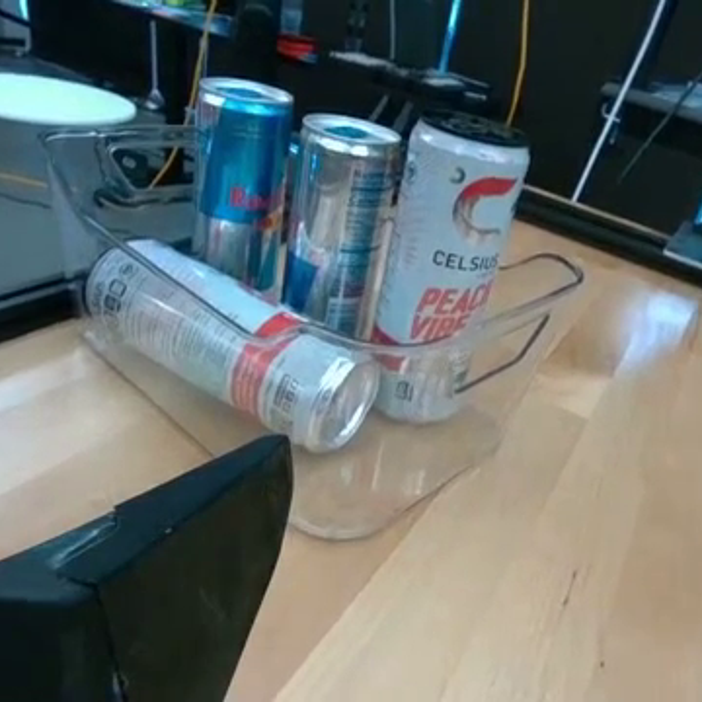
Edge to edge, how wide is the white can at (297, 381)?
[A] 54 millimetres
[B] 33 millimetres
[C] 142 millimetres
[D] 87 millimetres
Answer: [A]
